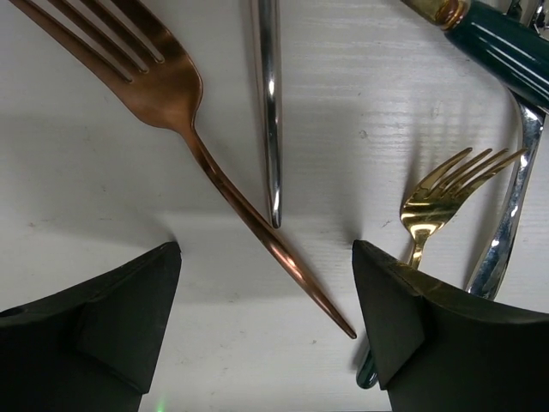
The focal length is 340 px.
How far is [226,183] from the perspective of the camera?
12.5 centimetres

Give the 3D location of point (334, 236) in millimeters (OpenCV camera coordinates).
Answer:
(25, 11, 146)

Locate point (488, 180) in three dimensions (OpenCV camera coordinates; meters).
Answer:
(0.081, -0.012, 0.128)

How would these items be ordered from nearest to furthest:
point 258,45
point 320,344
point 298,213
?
point 258,45 < point 298,213 < point 320,344

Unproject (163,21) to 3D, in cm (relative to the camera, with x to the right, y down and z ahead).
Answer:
(-3.1, -5.2, 9.1)

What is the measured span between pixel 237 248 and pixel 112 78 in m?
0.08

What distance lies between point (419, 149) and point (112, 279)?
109 mm

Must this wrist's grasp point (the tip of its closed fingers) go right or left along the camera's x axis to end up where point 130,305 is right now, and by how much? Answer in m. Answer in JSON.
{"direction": "left", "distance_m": 0.037}

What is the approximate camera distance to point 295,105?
108mm

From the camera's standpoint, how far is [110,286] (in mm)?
92

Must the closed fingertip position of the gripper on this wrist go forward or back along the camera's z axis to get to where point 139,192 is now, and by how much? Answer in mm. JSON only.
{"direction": "back", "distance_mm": 20}

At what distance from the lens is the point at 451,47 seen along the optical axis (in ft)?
0.32

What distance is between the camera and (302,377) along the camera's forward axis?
23.4 centimetres

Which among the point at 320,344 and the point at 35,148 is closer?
the point at 35,148

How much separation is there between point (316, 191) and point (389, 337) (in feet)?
0.19

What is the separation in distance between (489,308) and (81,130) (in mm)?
129

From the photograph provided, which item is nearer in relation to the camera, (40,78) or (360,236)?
(40,78)

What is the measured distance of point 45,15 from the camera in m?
0.09

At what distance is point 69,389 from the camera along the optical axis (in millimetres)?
72

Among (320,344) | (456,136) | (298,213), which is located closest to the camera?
(456,136)

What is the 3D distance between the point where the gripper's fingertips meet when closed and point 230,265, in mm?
20

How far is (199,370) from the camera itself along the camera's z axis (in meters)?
0.22

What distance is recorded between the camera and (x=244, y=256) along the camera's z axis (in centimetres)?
15.3

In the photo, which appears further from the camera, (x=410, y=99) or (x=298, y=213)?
(x=298, y=213)

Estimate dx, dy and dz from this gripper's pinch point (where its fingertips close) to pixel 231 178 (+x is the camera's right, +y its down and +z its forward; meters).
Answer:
(-0.011, -0.028, -0.024)

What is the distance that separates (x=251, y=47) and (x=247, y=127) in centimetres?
2.5

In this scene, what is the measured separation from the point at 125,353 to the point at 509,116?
14.2 centimetres
